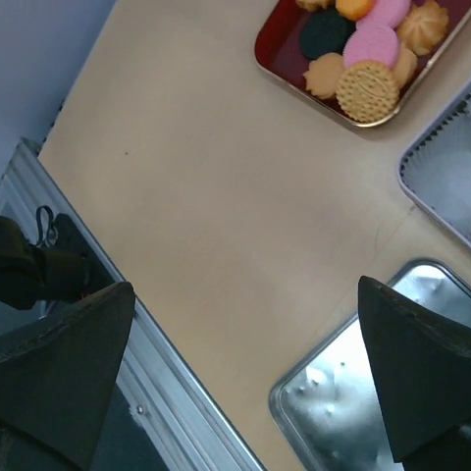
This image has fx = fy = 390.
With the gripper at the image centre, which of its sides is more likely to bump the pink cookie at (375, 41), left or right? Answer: Right
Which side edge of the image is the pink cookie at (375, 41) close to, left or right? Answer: Right
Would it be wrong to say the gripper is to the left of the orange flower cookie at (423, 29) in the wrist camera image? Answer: No
